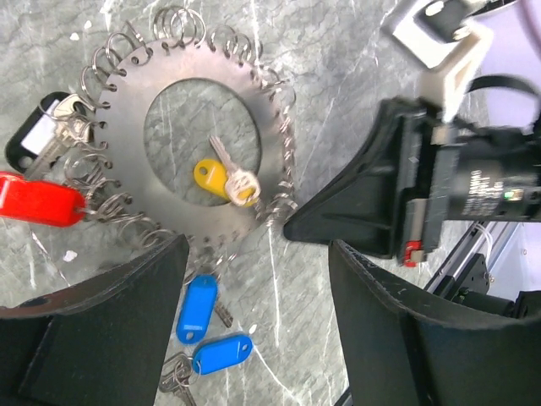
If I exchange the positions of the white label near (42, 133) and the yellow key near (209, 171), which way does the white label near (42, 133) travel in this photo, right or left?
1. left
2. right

2

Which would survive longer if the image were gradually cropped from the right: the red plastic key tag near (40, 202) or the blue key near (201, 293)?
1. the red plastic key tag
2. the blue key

1

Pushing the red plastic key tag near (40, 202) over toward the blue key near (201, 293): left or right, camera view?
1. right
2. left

1

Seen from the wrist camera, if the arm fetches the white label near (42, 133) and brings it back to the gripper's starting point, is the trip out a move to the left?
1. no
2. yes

2

